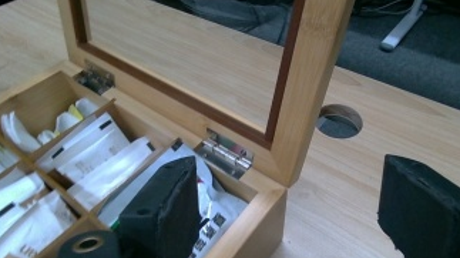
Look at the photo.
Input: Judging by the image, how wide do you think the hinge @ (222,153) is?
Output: 1.8 cm
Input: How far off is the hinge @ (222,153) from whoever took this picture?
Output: 19.9 cm
